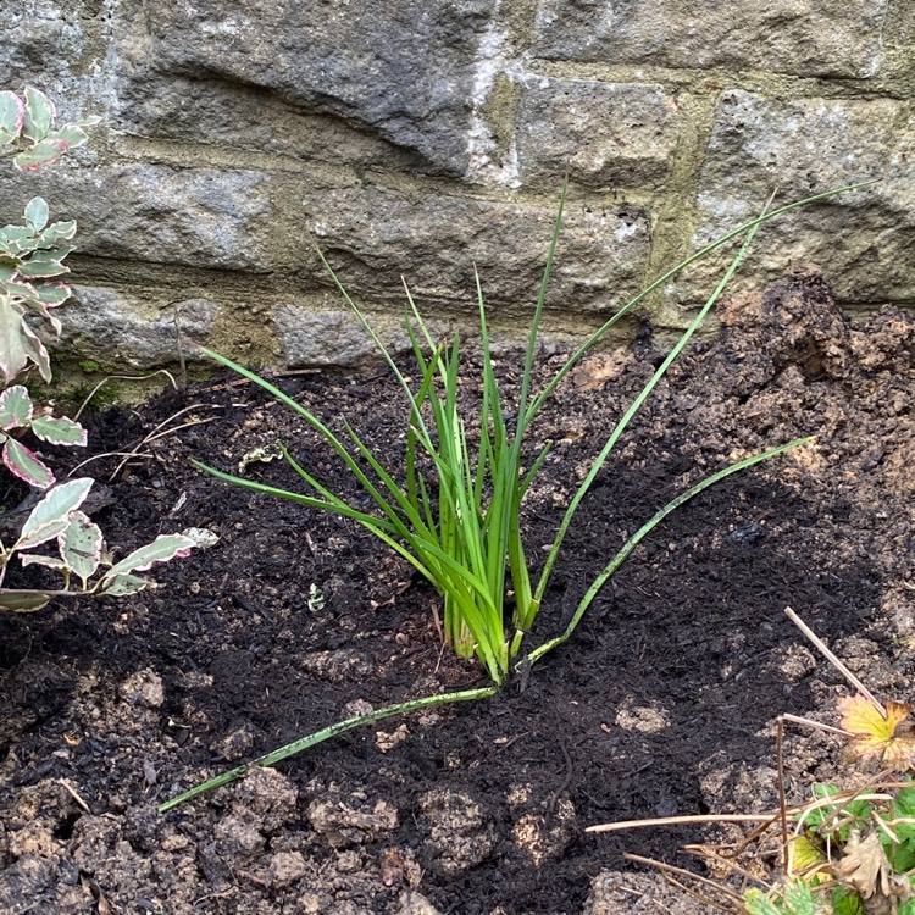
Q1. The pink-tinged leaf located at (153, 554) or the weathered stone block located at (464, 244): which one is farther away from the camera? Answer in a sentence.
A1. Between the pink-tinged leaf located at (153, 554) and the weathered stone block located at (464, 244), the object deeper in the scene is the weathered stone block.

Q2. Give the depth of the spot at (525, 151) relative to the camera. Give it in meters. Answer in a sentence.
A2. From where the picture was taken, the spot at (525, 151) is about 1.130 meters away.

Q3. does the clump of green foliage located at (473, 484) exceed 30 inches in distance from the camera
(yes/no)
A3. Yes.

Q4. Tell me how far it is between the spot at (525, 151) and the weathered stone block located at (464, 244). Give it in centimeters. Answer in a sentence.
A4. The distance from the spot at (525, 151) to the weathered stone block located at (464, 244) is 8.0 centimeters.

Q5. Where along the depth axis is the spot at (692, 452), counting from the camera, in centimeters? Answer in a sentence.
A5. Relative to the camera, the spot at (692, 452) sits at a depth of 112.9 centimeters.

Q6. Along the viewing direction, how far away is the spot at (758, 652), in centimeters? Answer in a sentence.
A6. The spot at (758, 652) sits 100.2 centimeters from the camera.

